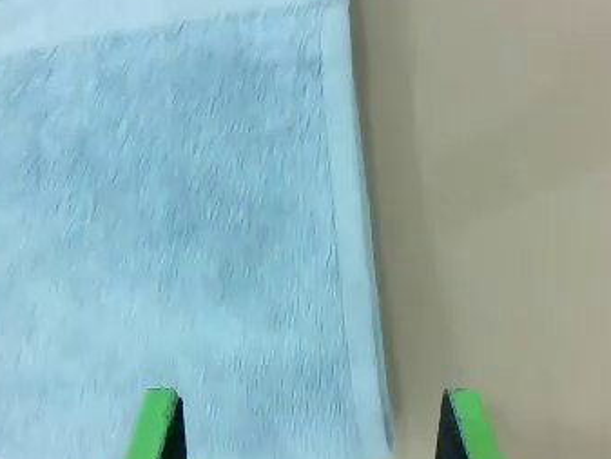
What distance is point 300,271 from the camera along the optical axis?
19.5cm

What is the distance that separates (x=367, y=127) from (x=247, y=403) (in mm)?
93

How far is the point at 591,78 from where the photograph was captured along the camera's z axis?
173 mm

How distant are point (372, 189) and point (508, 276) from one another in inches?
1.94

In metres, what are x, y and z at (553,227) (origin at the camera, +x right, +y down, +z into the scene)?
(0.074, -0.001, 0.186)

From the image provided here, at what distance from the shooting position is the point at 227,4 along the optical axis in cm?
17.9

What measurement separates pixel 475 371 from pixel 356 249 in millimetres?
59

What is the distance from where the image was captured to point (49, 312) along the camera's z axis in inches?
8.42

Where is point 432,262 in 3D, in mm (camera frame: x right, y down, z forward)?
(38, 10, 194)

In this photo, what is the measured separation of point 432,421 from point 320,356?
0.05m

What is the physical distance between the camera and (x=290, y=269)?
195 mm

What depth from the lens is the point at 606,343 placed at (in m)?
0.19

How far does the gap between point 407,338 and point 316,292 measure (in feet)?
0.11

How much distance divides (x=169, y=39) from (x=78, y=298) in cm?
9.1

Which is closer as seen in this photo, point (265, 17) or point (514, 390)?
point (265, 17)

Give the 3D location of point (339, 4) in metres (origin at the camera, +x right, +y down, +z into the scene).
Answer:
(0.009, -0.061, 0.172)

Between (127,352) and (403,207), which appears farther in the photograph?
(127,352)

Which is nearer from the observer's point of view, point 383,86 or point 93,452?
point 383,86

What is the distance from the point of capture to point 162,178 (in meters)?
0.20

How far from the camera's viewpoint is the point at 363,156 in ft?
0.61

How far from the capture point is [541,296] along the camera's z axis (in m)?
0.19
